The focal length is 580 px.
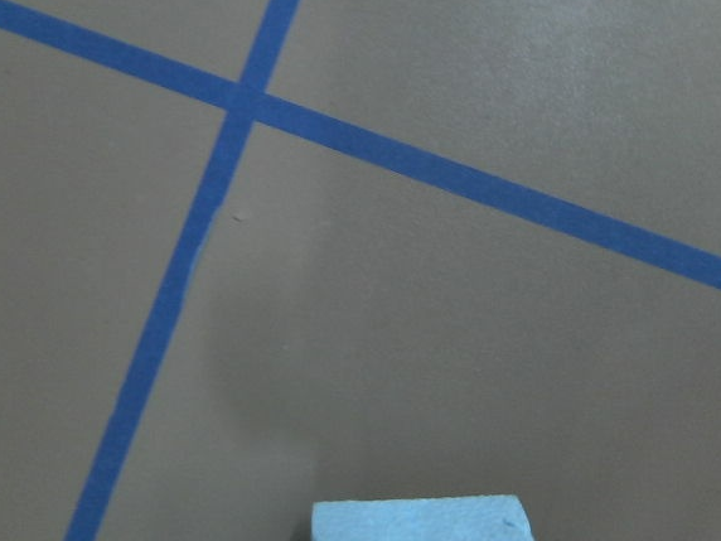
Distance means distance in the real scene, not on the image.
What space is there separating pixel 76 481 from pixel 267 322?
0.085 m

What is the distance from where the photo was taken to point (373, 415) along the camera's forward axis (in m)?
0.195

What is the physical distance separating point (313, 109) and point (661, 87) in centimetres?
11.7

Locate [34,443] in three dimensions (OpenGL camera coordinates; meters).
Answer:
(-0.111, -0.059, -0.201)

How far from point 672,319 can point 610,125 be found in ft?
0.221

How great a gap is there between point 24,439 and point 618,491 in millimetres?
200

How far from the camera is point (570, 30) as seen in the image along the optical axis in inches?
7.57

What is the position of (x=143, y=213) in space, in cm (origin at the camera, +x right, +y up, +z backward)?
(-7.4, 1.9, -20.0)

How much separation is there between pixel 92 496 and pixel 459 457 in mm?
124

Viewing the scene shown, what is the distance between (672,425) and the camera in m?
0.189

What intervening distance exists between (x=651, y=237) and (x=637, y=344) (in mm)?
36

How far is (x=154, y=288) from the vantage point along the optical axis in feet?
0.655

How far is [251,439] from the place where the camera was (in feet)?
0.646

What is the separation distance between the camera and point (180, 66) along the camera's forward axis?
20.0cm

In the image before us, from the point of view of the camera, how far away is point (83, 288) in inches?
7.92

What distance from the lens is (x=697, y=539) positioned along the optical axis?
7.40 inches

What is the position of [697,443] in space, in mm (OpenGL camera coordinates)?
(110, -56, -188)

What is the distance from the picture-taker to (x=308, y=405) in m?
0.196
